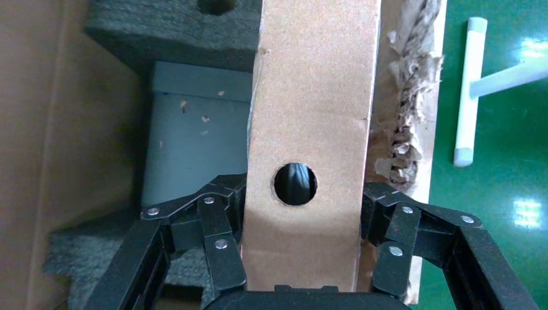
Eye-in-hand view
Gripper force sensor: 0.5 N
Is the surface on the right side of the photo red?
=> No, it's green.
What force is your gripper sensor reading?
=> 0.5 N
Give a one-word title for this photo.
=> Cardboard
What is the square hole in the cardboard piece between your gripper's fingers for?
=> The hole is round, not square; its purpose isn't clear.
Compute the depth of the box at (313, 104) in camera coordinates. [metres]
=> 0.118
